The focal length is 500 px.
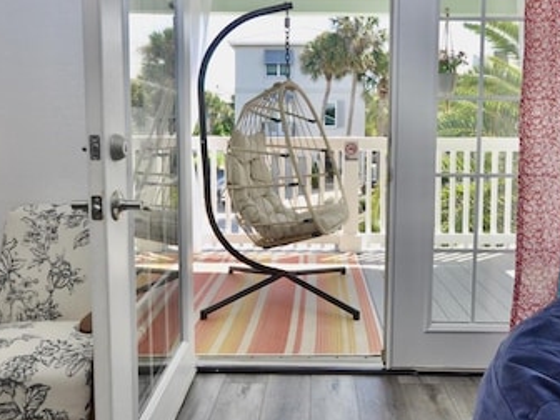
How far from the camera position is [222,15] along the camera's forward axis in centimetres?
524

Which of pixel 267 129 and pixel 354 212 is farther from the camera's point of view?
pixel 354 212

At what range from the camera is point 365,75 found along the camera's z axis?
18.0 ft

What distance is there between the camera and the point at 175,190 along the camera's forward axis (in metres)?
2.10

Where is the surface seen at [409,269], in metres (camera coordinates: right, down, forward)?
(0.58, 0.26, 2.23)

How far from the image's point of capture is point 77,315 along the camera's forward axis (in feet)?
6.59

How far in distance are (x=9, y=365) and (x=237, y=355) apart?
1.13 m

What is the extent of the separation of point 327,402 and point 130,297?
1.01m

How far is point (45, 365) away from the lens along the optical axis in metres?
1.58

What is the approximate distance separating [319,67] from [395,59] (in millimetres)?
3509

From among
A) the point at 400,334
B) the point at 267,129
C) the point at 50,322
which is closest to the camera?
the point at 50,322

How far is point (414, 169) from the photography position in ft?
7.08

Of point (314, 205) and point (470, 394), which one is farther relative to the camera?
point (314, 205)

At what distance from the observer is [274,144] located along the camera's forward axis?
388cm

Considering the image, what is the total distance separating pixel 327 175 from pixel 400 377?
1665 mm

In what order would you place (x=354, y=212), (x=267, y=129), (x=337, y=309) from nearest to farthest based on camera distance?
1. (x=337, y=309)
2. (x=267, y=129)
3. (x=354, y=212)

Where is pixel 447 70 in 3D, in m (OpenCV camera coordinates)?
(0.74, -0.61, 2.13)

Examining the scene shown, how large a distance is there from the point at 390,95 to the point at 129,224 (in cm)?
123

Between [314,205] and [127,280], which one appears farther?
[314,205]

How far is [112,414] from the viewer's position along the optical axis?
1403mm

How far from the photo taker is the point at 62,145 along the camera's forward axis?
7.10 feet

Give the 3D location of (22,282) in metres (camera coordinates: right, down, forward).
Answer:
(-0.96, 0.26, 1.99)

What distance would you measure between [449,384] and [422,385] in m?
0.12
